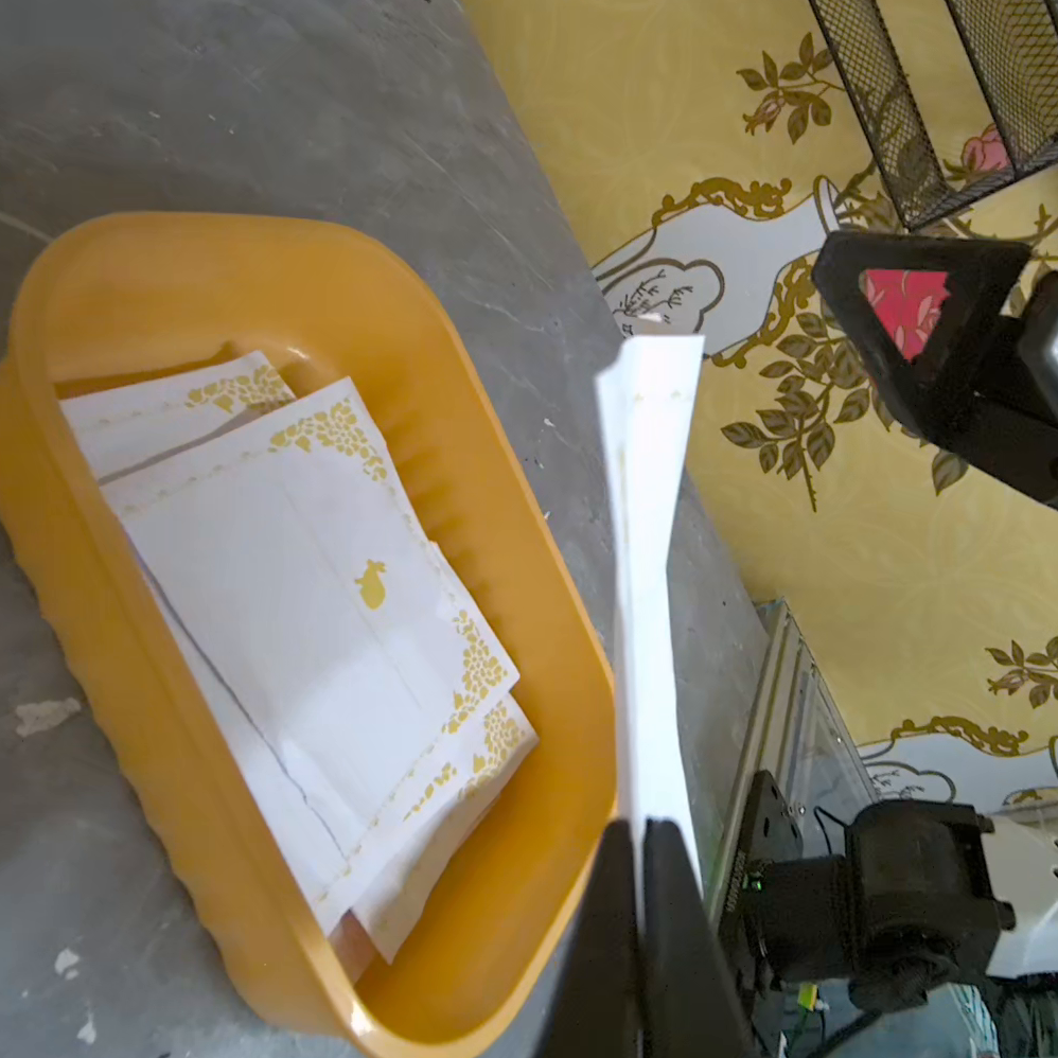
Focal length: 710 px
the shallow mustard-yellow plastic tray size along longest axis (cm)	23.7
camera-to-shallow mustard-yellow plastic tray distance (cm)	21.2
